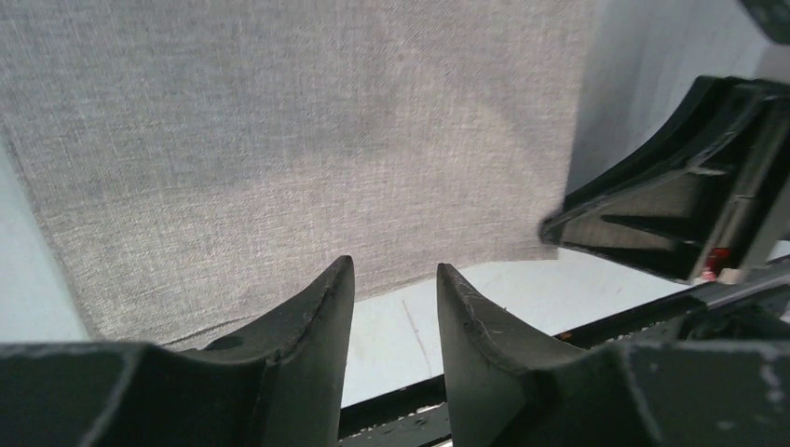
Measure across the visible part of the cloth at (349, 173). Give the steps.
Real size ≈ 26.7 cm
Edge pixels: (19, 173), (566, 173)
Apparent size = 566 - 19 = 547 px
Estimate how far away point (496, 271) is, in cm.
26.8
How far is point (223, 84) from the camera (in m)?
0.159
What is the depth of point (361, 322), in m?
0.237
